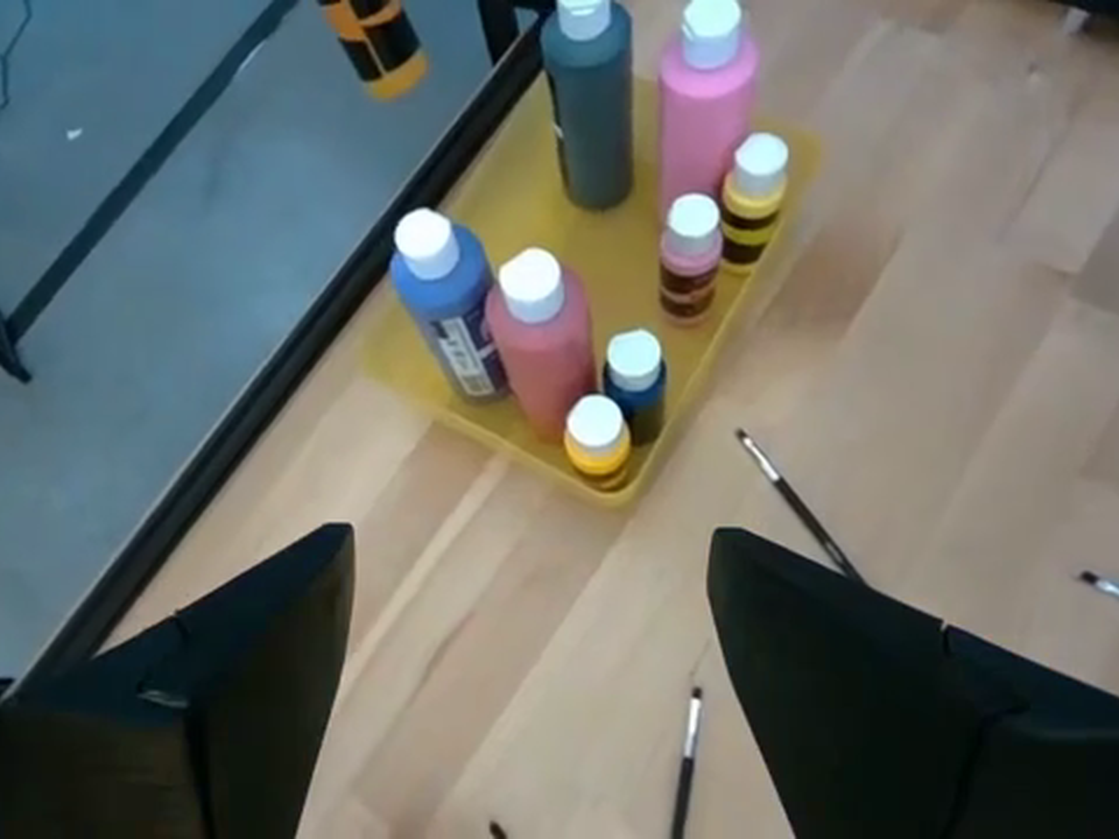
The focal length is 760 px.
If the camera image is displayed rotated a half-turn, which side, right or left, would the small pink bottle near (537, 301) be on relative to the yellow-ochre paint bottle near (756, 185)?
Answer:
right
If the yellow-ochre paint bottle near (756, 185) started tipping sideways toward the small pink bottle near (537, 301), which side of the yellow-ochre paint bottle near (756, 185), left or right as the camera sees it, would need a brace?
Answer:
left
